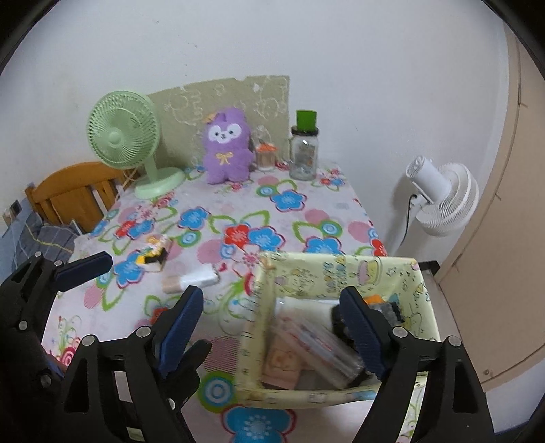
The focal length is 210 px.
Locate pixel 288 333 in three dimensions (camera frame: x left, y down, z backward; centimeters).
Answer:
(-1.8, 10.3, -19.9)

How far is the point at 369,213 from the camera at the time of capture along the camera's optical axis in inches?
31.66

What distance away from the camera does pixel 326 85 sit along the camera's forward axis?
0.489 metres

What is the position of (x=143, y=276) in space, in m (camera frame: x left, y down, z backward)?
(0.231, 0.077, -0.327)

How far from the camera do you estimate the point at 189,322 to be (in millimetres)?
90

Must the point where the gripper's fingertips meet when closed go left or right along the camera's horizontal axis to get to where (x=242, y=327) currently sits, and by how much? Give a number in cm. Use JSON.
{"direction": "left", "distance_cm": 3.9}

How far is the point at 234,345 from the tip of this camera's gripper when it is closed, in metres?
0.167

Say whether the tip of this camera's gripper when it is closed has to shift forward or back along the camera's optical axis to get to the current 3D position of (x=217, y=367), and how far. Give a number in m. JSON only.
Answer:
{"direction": "forward", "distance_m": 0.092}

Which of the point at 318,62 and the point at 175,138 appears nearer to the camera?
the point at 318,62

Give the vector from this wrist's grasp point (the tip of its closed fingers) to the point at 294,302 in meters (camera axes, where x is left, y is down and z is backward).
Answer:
(-0.030, 0.052, -0.129)

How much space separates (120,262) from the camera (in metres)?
0.348

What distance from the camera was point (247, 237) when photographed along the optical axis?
394mm

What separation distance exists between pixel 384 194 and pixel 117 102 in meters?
0.921

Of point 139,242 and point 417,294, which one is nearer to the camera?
point 417,294

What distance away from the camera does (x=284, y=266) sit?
23.8cm

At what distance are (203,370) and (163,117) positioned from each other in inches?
26.91

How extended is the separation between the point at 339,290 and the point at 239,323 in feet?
0.463

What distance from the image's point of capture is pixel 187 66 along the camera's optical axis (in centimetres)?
43.1

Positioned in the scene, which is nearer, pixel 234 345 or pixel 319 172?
pixel 234 345

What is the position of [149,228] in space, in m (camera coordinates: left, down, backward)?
(0.280, -0.013, -0.428)

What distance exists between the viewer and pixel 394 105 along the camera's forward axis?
0.505 metres

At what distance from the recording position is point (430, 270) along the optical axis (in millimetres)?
1138

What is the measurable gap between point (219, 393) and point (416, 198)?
740mm

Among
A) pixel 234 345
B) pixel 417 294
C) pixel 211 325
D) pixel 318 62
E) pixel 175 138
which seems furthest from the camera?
pixel 175 138

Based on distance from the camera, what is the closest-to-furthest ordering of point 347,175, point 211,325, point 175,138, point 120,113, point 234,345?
point 234,345, point 211,325, point 120,113, point 175,138, point 347,175

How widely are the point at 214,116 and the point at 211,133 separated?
63 mm

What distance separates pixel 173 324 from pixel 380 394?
0.272ft
